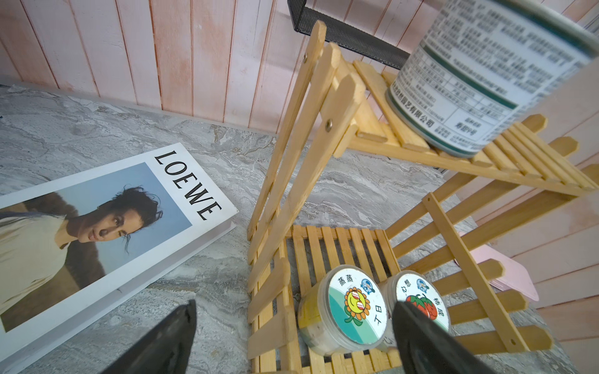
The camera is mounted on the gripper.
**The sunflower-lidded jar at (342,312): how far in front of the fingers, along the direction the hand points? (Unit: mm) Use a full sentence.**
The fingertips would draw even with the sunflower-lidded jar at (342,312) after a forward move of 81 mm.

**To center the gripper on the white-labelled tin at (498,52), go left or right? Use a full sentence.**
The lateral correction needed for the white-labelled tin at (498,52) is to the right.

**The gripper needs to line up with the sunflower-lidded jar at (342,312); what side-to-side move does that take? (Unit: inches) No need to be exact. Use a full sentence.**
The lateral shift required before the jaws line up with the sunflower-lidded jar at (342,312) is 2 in to the right.

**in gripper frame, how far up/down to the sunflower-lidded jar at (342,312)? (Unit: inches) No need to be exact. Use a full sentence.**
The up/down move of the end effector in its own frame that lines it up with the sunflower-lidded jar at (342,312) is 5 in down.

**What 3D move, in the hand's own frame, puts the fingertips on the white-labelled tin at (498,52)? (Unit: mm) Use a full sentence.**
The fingertips will meet the white-labelled tin at (498,52) after a gripper-frame move of 92 mm to the right, 98 mm up and 48 mm forward.

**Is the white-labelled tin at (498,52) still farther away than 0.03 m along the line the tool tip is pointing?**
Yes

